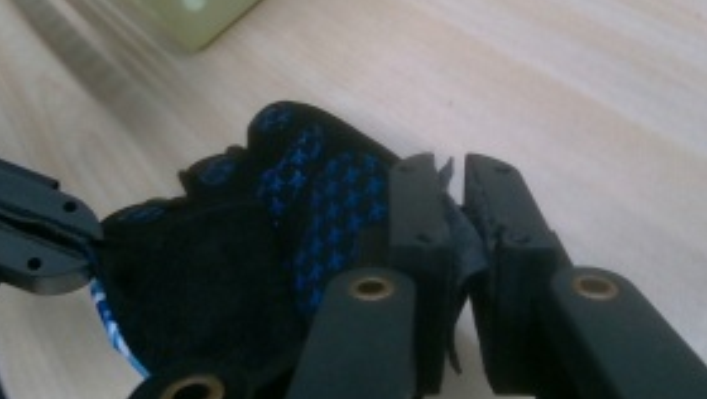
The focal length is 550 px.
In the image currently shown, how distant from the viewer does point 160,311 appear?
0.123m

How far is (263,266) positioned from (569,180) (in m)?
0.089

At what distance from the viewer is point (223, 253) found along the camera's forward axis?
134 mm

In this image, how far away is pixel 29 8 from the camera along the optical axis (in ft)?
0.972

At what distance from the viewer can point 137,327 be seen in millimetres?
119

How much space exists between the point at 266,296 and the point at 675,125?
4.85 inches

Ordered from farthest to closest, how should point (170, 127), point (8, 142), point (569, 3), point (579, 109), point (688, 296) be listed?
point (8, 142)
point (170, 127)
point (569, 3)
point (579, 109)
point (688, 296)

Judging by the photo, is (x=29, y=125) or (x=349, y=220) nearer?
(x=349, y=220)

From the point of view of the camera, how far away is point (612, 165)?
152 millimetres

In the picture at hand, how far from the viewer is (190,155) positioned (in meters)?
0.207

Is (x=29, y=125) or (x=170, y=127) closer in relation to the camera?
(x=170, y=127)

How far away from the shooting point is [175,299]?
125 millimetres

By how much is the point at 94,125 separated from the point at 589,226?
19.6 centimetres

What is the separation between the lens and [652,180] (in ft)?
0.478

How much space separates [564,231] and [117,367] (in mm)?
138

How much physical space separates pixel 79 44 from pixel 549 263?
26.0 cm

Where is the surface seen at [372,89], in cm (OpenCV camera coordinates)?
(0.7, -3.9, 19.4)

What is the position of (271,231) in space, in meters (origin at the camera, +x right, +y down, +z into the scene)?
(-0.020, 0.008, 0.141)

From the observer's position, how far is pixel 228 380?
5.8 centimetres

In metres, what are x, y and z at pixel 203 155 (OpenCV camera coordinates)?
(-0.054, -0.017, 0.205)

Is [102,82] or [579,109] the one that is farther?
[102,82]

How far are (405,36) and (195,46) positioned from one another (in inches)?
3.55

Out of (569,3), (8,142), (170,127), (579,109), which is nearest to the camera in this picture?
(579,109)
